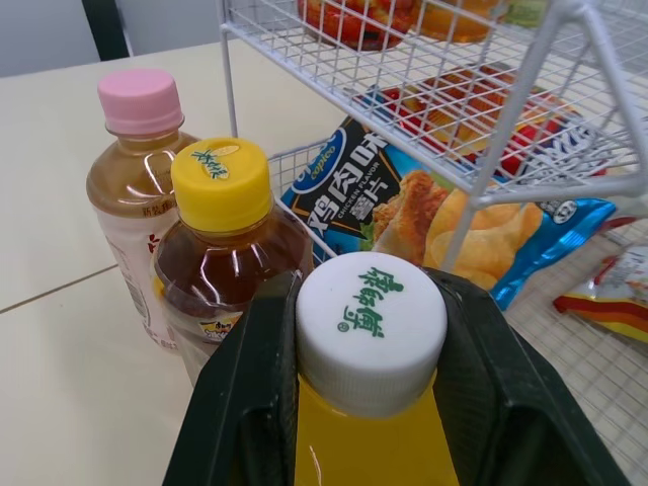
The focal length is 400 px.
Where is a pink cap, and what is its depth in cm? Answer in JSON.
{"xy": [140, 101], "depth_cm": 15.1}
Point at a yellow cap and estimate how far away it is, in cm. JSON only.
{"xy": [219, 174], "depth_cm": 11.7}
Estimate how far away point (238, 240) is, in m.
0.131
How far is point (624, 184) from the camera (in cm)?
8.7
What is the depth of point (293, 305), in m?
0.082
